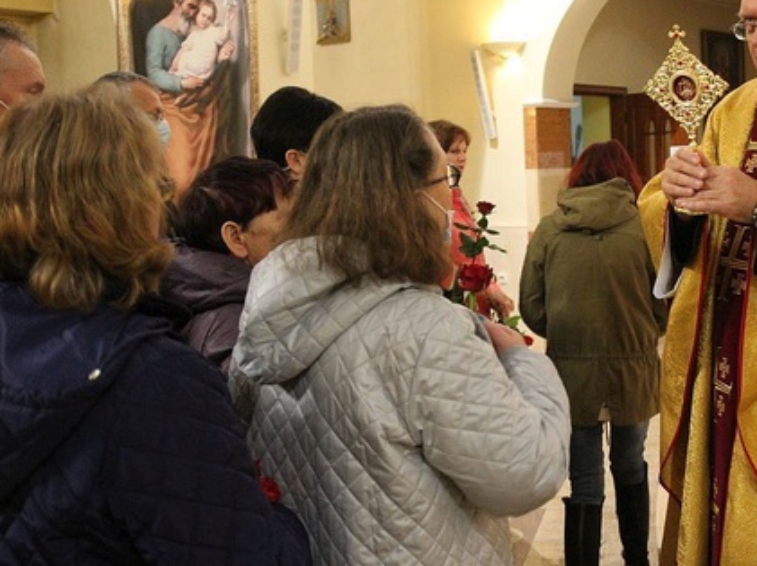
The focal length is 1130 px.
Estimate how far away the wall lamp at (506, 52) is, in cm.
925.8
